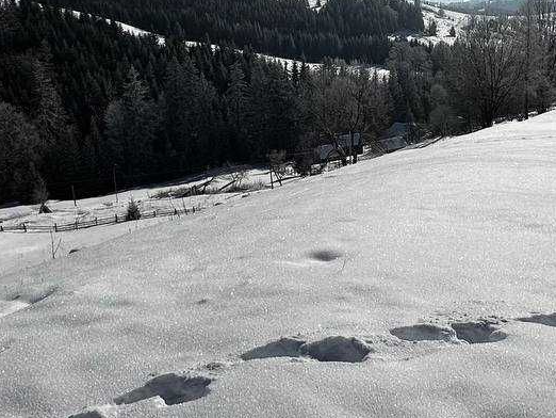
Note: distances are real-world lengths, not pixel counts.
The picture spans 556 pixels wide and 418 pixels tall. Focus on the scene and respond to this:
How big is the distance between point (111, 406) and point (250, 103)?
72.7m

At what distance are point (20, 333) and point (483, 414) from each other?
11.5ft

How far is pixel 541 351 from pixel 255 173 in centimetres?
5681

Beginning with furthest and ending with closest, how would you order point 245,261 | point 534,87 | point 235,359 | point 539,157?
point 534,87
point 539,157
point 245,261
point 235,359

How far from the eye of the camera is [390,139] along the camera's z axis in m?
63.8

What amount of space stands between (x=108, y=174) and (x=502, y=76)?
48.4 meters

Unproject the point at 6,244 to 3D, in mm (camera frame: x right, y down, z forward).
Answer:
(-11008, 1246, 23021)

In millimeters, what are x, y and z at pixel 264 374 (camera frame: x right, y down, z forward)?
(-65, 991, 3424)

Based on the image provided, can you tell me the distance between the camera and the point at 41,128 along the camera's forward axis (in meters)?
66.7

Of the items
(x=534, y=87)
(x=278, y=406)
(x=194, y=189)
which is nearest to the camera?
(x=278, y=406)

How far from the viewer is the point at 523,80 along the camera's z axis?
34931 mm

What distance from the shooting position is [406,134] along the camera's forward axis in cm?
6583

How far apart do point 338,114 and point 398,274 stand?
51.4 meters

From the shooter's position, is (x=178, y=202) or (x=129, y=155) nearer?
(x=178, y=202)

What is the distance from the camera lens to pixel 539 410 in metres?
2.88

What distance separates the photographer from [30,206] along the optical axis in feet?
158

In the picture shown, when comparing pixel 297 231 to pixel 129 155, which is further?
pixel 129 155

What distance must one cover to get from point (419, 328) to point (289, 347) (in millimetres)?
961

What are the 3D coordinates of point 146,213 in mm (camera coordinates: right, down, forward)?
(-7675, 22, 32400)

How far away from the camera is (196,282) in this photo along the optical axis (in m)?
5.31

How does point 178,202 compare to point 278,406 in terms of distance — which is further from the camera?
point 178,202

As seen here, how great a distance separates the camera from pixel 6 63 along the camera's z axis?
80.8 m

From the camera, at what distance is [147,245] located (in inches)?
295
